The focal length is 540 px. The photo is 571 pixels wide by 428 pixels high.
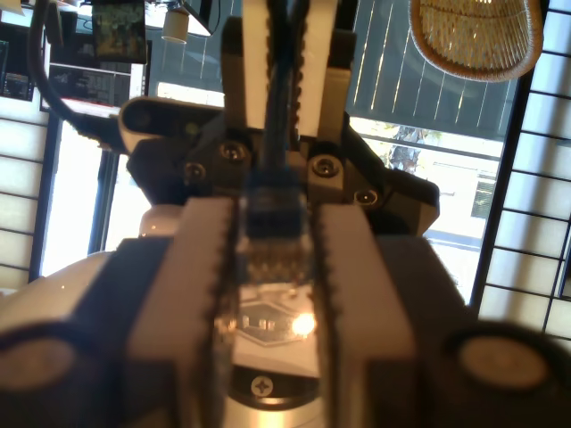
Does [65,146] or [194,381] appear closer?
[194,381]

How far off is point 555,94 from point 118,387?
6.984ft

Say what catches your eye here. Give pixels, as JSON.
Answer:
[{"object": "translucent plug", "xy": [272, 254]}]

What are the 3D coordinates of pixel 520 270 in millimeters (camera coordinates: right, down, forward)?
(868, 195, 2006)

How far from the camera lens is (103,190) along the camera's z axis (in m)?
2.247

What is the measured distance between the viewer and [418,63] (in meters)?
2.250

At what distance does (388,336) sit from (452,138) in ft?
7.490

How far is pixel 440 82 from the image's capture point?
2236 millimetres

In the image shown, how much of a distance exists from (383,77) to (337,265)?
7.586ft

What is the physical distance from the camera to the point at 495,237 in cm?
200.4

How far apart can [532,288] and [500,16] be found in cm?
96.3

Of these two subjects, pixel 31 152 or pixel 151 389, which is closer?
pixel 151 389

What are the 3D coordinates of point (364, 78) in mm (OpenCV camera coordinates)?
(343, -587, 2308)

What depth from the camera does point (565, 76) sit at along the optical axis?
1900 mm

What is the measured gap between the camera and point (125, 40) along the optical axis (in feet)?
4.902

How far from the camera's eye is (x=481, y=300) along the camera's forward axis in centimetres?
204.9

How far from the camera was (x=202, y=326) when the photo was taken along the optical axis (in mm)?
77

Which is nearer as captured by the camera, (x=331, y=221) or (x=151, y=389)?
(x=151, y=389)
